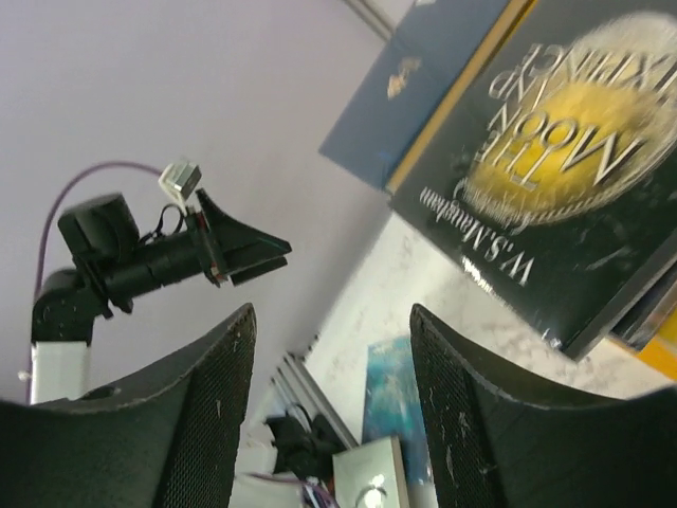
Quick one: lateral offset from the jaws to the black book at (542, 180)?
Right 98 millimeters
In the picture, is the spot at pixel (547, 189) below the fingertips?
No
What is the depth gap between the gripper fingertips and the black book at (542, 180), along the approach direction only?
69 millimeters
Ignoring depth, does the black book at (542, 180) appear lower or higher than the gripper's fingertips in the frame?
Higher
